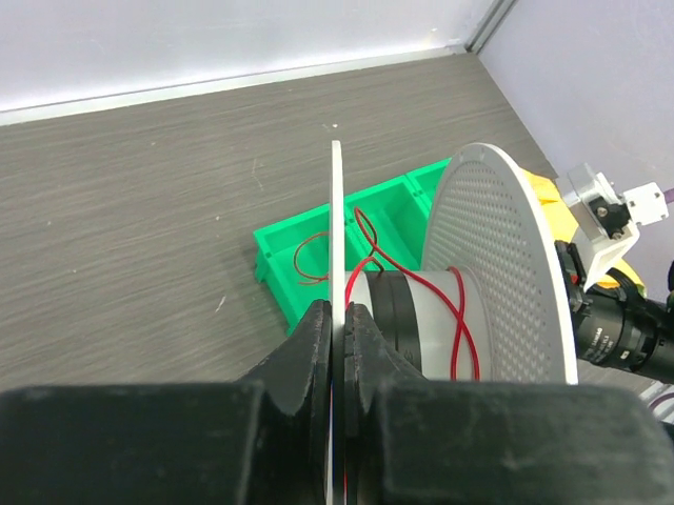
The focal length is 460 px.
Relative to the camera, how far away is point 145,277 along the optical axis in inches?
22.31

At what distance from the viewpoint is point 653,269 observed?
2.569ft

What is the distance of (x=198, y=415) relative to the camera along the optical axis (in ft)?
0.10

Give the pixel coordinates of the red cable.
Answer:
(460,321)

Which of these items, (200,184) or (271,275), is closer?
(271,275)

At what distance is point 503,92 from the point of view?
0.94 meters

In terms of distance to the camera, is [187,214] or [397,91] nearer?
[187,214]

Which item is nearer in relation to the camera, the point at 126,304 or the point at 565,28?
the point at 126,304

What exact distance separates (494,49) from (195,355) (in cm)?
83.0

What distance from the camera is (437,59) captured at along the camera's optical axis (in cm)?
90.4

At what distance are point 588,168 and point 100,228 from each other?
542 mm

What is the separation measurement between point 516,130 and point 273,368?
0.91 m

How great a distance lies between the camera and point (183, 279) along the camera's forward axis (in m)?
0.58

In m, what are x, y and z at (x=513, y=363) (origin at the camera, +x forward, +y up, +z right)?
(0.148, -0.036, 0.058)

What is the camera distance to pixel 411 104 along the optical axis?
0.83 metres

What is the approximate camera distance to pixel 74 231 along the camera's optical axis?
56.5 cm

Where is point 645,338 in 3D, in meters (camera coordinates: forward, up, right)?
(0.302, -0.058, 0.209)

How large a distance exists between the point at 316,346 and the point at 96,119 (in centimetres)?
66.5
